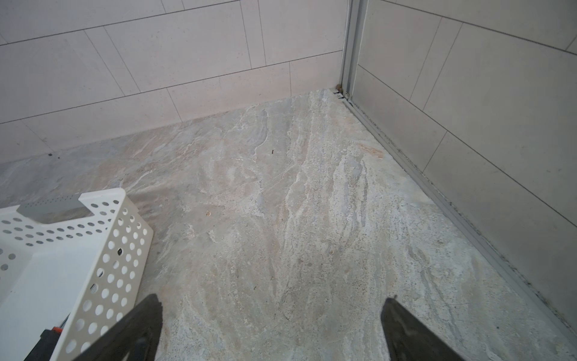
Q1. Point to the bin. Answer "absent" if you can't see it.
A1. (118, 250)

